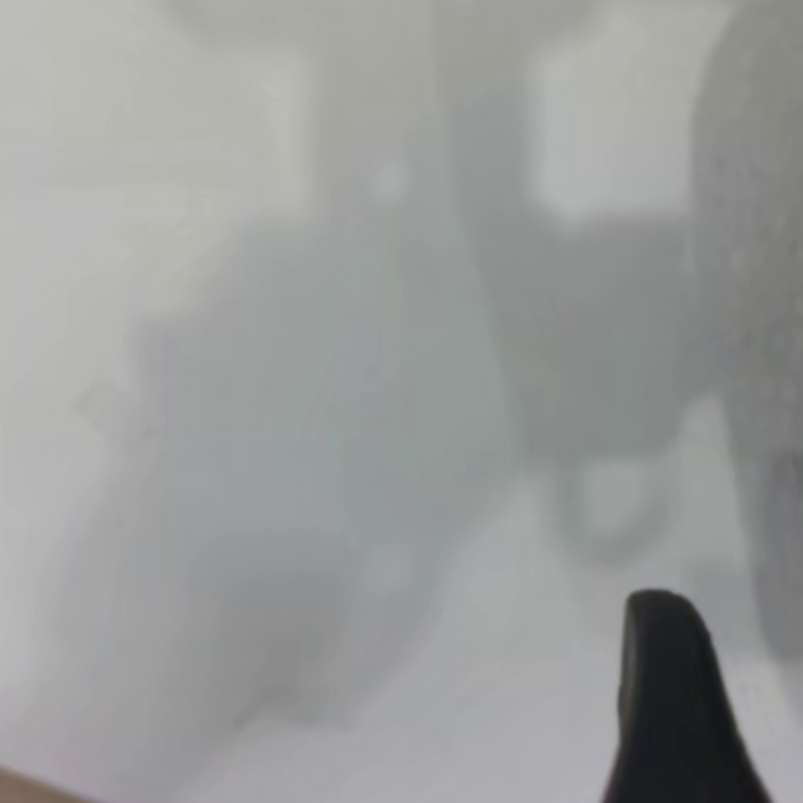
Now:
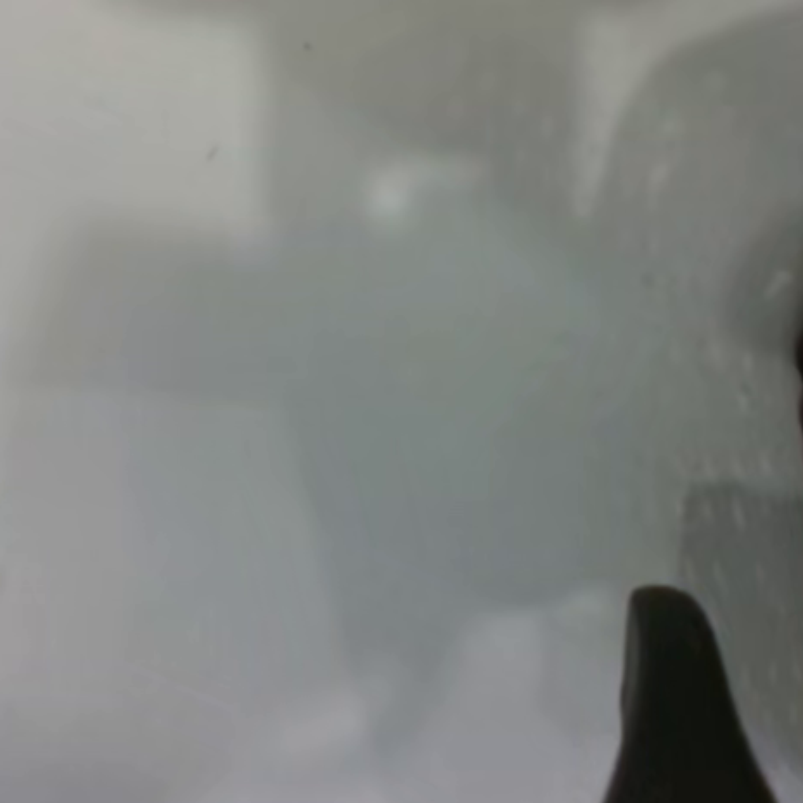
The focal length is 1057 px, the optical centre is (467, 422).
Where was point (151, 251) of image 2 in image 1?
[355, 155]
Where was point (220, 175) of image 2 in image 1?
[402, 100]
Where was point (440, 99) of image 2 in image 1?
[553, 40]
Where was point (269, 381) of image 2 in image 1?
[434, 247]
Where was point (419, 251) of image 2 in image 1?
[539, 150]
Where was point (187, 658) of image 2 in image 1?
[377, 453]
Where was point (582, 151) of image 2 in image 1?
[654, 74]
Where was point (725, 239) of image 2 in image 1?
[761, 136]
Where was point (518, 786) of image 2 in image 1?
[615, 559]
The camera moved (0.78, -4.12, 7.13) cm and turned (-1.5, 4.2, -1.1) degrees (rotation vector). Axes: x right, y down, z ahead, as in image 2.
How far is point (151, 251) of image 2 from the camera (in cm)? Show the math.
Same point in image 1: (355, 155)
Lens distortion: small
Corrected for the turn = (355, 155) rotated by (1.5, -4.2, 1.1) degrees = (280, 119)
Disparity in y = 119 - 251 = -132 px
Pixels from centre = 119 - 422 = -303 px
Depth = (focal length · move down - pixels from centre · move ahead) / disparity = (1057 · (-4.12) - (-303) · 7.13) / (-132) = (-4354.84 - (-2160.39)) / (-132) = -2194.45 / (-132) = 16.6 cm
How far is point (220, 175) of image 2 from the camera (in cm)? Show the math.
Same point in image 1: (402, 100)
Lens distortion: small
Corrected for the turn = (402, 100) rotated by (1.5, -4.2, 1.1) degrees = (329, 65)
Disparity in y = 65 - 175 = -110 px
Pixels from centre = 65 - 422 = -357 px
Depth = (focal length · move down - pixels from centre · move ahead) / disparity = (1057 · (-4.12) - (-357) · 7.13) / (-110) = (-4354.84 - (-2545.41)) / (-110) = -1809.43 / (-110) = 16.4 cm
